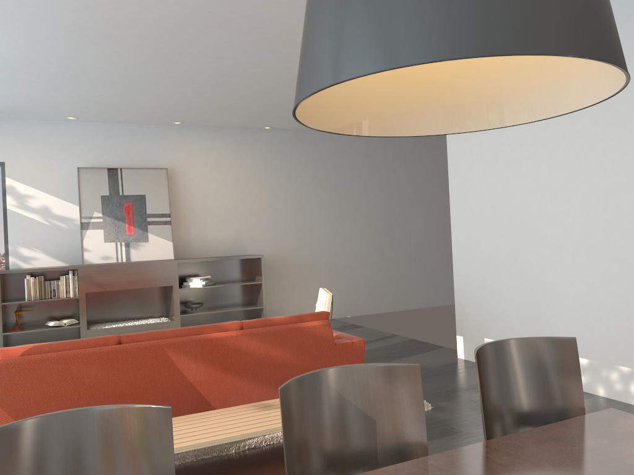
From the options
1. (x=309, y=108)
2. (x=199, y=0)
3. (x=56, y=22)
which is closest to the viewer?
(x=309, y=108)

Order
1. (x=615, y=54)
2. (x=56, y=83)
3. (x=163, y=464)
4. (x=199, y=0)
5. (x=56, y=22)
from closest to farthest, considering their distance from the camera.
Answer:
(x=615, y=54) → (x=163, y=464) → (x=199, y=0) → (x=56, y=22) → (x=56, y=83)

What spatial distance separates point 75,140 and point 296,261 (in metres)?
3.74

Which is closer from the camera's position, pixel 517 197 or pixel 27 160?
pixel 517 197

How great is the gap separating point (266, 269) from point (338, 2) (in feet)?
26.3

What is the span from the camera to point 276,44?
4.97m

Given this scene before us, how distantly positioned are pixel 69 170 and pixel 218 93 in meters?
2.61

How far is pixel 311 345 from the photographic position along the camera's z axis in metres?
3.76

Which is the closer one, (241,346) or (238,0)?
(241,346)

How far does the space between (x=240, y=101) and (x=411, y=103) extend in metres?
5.98

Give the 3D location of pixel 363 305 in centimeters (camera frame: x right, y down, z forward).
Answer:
(80, 125, 949)

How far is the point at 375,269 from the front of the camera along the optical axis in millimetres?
9612

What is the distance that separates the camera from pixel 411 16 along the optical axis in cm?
74

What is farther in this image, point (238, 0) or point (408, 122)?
point (238, 0)

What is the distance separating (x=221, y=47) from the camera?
500cm

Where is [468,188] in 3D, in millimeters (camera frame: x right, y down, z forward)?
(1578, -461, 5702)

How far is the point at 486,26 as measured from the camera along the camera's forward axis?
71cm

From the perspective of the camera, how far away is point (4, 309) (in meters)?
6.87

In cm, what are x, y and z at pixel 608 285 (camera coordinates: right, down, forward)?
(228, 41, 429)

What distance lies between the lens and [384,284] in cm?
968

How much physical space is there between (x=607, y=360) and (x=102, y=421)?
410 cm

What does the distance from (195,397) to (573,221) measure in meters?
3.30

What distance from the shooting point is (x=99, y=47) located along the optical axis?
4.85 meters
